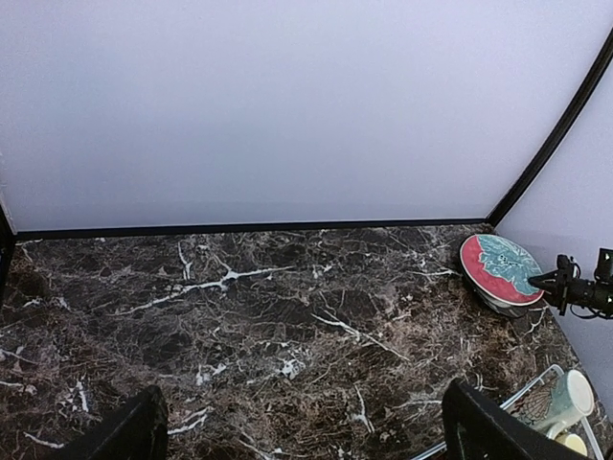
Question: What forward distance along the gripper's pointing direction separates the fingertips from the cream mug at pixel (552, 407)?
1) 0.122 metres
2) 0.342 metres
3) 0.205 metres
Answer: 1

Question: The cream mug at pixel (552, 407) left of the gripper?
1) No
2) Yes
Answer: 1

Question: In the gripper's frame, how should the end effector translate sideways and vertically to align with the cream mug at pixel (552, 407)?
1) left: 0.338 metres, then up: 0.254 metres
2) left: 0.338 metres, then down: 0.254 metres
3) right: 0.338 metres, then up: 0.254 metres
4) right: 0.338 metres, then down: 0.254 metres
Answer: 4

